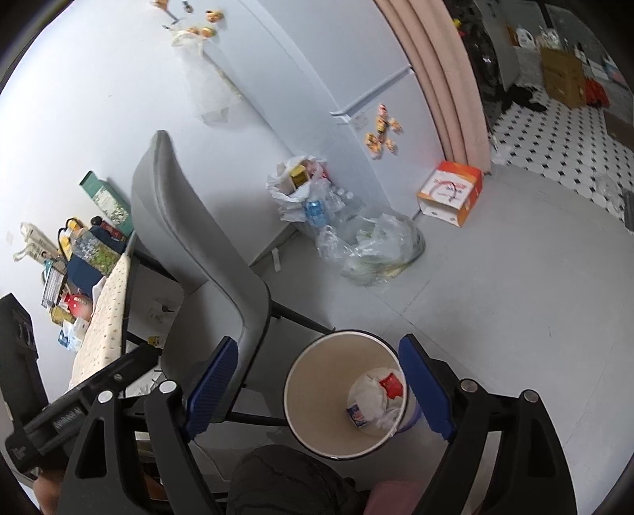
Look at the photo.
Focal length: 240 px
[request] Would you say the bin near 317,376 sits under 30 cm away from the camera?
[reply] No.
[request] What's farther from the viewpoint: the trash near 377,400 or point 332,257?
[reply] Point 332,257.
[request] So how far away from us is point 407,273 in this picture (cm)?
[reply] Approx. 90.1 cm.
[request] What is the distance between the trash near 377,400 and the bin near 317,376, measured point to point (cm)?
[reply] Approx. 17.9 cm.
